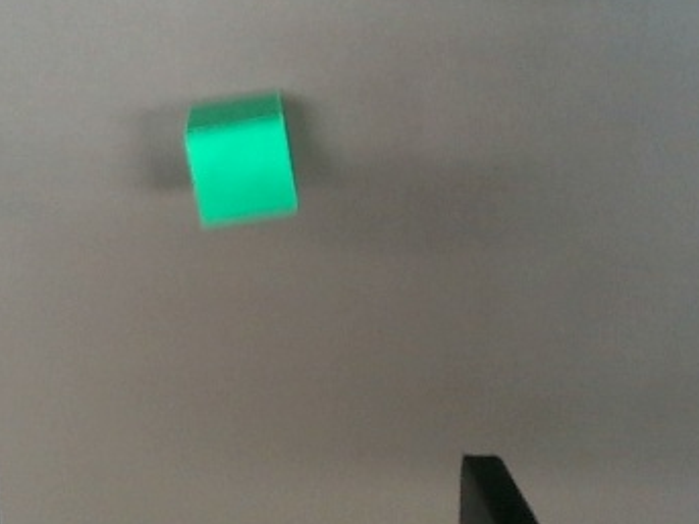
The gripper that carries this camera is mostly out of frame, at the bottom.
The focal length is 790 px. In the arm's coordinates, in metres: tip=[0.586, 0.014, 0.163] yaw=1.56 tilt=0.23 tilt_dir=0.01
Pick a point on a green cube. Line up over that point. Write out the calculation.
Green cube: at (239, 162)
Spot straight below the gripper: (249, 236)
Error right in the picture ~ -0.001 m
Error up in the picture ~ 0.041 m
Picture right, in the arm's axes = (cos(yaw), sin(yaw)) = (cos(1.56), sin(1.56)) = (0.011, 1.000)
Picture up, in the arm's axes = (-sin(yaw), cos(yaw)) = (-1.000, 0.011)
Move = error right * picture right + error up * picture up = -0.001 * (0.011, 1.000) + 0.041 * (-1.000, 0.011) = (-0.041, -0.001) m
New position = tip + move = (0.586, 0.014) + (-0.041, -0.001) = (0.545, 0.013) m
Distance to move = sqrt((-0.041)**2 + (-0.001)**2) = 0.041 m
Lined up before the move (within 0.02 m)? 0.041 >= 0.02, so no
